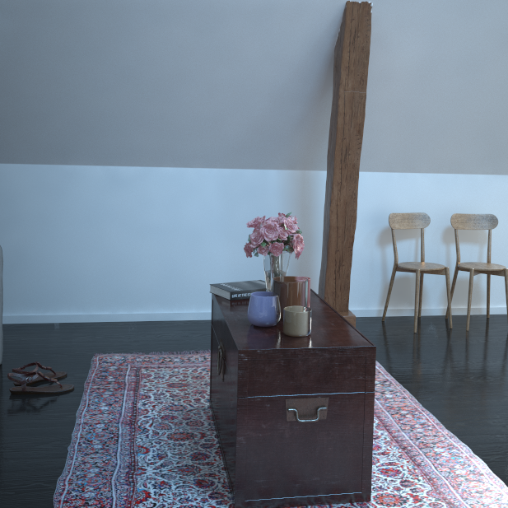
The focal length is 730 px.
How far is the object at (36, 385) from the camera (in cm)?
317.0
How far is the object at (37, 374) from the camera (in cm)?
331.7
